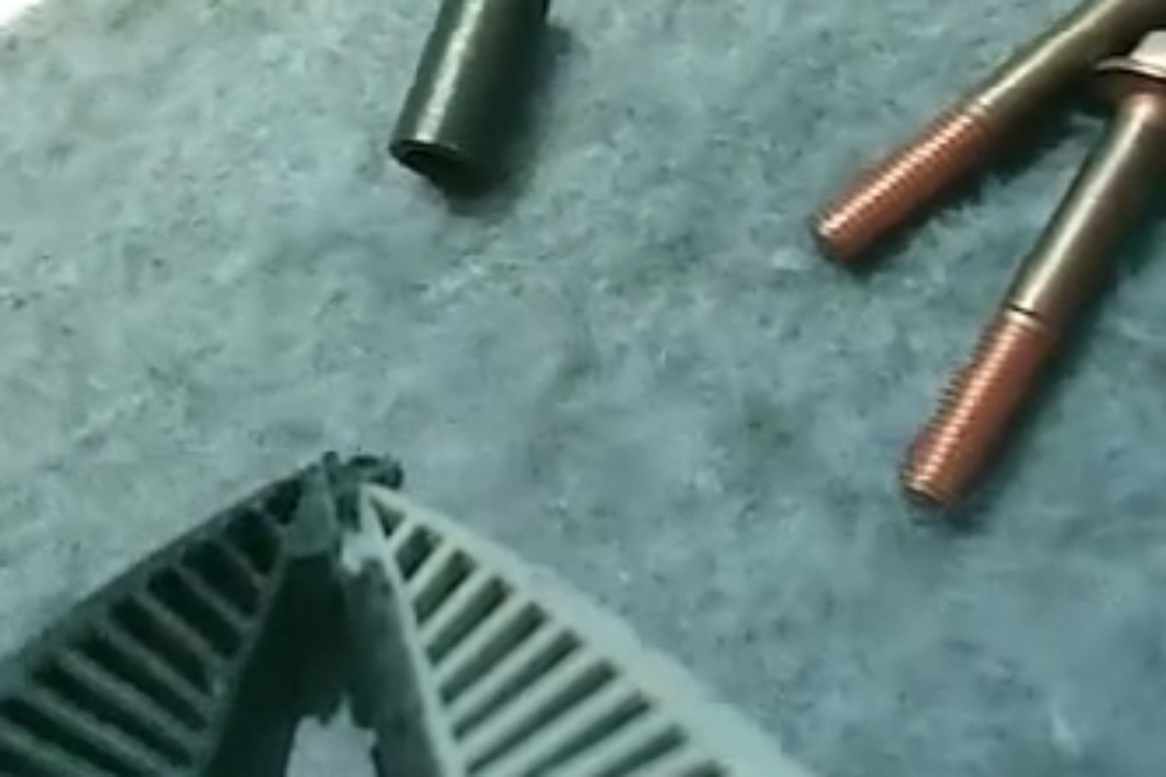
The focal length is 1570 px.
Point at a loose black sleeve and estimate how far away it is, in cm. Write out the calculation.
Position in the image: (470, 75)
Edges: (421, 52), (526, 90)
Size in pixels = sqrt((526 - 421)^2 + (90 - 52)^2) = 112 px
Real size ≈ 1.8 cm
Distance = focal length * real size / size in pixels = 1570 * 1.8 / 112 = 25.2 cm
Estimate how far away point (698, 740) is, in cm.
9.5
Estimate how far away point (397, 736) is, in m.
0.10
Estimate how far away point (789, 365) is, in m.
0.23
